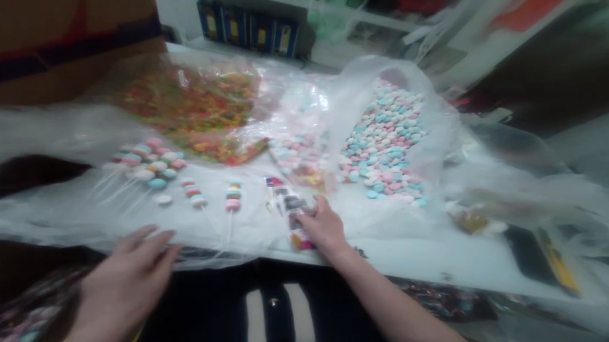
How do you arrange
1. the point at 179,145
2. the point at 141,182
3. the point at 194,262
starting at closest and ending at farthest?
the point at 194,262 → the point at 141,182 → the point at 179,145

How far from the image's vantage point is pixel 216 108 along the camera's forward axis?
54.3 centimetres

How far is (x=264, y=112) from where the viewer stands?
20.42 inches

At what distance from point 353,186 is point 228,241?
1.147ft

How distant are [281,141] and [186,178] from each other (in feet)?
0.869

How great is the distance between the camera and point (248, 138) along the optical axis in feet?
1.421

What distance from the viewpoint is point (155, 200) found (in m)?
0.324

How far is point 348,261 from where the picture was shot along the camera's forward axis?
11.02 inches

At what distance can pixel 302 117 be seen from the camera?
1.589 feet

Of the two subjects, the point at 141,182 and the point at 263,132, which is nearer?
the point at 141,182

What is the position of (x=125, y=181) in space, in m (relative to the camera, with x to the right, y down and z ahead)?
(-0.372, 0.028, 0.327)

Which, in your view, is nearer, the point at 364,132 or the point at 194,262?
the point at 194,262

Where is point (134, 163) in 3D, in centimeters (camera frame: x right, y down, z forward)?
(-35.0, -2.0, 32.6)

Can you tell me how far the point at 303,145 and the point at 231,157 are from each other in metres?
0.194

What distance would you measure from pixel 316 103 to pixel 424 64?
3.335 feet

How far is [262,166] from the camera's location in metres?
0.454

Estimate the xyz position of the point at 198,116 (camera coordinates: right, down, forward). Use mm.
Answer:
(-333, -229, 526)

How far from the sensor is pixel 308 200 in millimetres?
400

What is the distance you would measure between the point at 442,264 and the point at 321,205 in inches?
12.62

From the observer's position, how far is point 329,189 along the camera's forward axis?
425 mm

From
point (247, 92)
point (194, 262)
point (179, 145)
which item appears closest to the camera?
point (194, 262)

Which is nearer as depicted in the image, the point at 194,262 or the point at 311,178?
the point at 194,262

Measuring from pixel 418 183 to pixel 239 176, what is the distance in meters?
0.484
